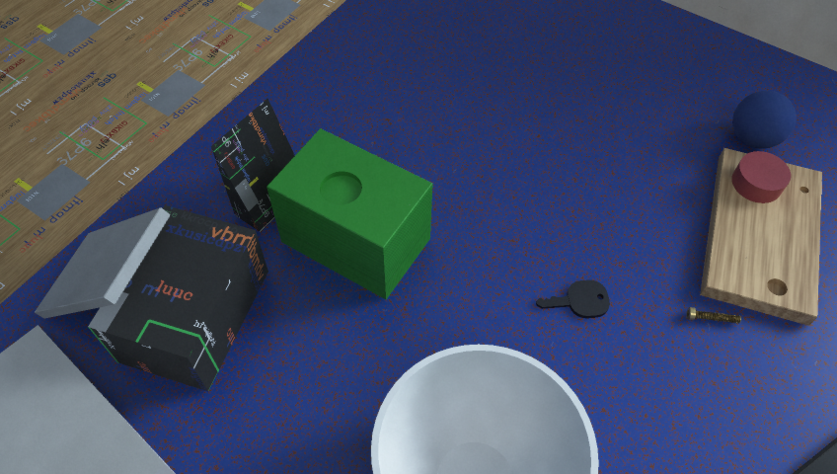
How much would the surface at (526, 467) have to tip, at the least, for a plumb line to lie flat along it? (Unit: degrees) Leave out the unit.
53

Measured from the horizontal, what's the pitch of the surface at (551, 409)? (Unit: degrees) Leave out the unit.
73

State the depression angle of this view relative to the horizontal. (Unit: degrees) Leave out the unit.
57

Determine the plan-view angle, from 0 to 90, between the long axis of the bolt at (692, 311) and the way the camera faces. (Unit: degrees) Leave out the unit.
83

